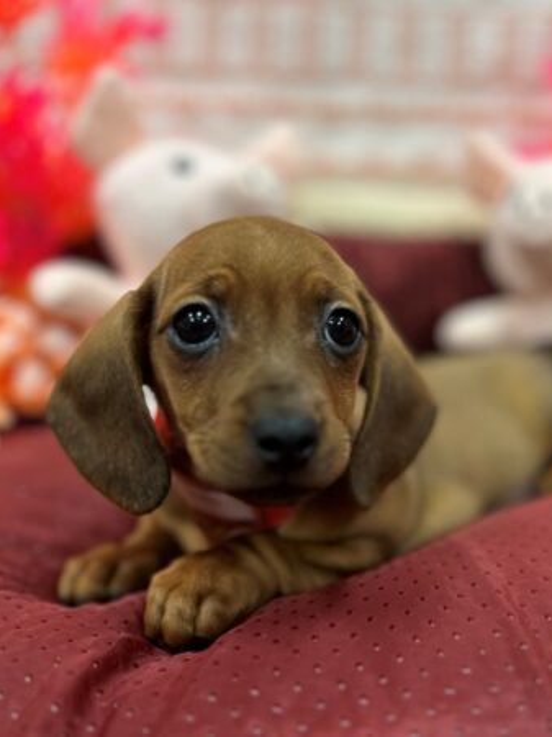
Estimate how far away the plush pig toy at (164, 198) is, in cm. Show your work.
Edges: (124, 80), (52, 315)
True size ~ 11.3 cm
Apparent size = sqrt((124 - 52)**2 + (315 - 80)**2) = 246 px
Focal length ~ 820 px
Depth = focal length * true size / apparent size = 820 * 11.3 / 246 = 37.7 cm
